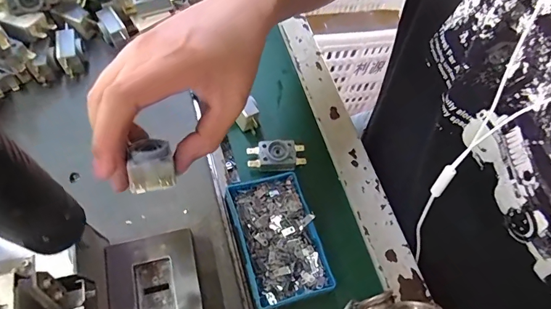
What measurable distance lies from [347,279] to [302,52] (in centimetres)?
27.1

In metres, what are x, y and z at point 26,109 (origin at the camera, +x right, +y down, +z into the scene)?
(-0.240, -0.043, 0.371)

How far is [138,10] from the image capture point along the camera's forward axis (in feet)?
1.322

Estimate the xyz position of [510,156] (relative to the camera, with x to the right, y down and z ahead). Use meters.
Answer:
(0.163, 0.001, 0.267)

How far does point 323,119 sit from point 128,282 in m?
0.257

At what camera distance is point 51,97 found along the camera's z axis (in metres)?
0.381

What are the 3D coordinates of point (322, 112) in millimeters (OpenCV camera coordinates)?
(54, -48, 438)

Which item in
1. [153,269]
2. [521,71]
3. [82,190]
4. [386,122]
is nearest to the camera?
[521,71]

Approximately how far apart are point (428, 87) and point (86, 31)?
349mm

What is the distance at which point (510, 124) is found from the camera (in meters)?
0.266

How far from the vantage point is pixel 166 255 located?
300mm

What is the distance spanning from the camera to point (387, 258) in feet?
1.201

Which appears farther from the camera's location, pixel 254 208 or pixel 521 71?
pixel 254 208

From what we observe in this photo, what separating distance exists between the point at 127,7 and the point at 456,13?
31.5 cm

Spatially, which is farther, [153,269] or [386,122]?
[386,122]

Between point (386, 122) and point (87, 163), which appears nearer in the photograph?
point (87, 163)

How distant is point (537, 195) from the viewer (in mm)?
244

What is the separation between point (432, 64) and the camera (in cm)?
33.0

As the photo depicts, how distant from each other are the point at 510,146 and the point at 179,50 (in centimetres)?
22.8

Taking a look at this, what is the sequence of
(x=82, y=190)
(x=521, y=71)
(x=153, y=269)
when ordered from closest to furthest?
(x=521, y=71) < (x=153, y=269) < (x=82, y=190)

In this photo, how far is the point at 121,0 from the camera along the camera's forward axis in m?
0.391

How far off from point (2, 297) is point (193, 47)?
0.170 meters

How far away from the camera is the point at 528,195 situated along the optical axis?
25.1 cm
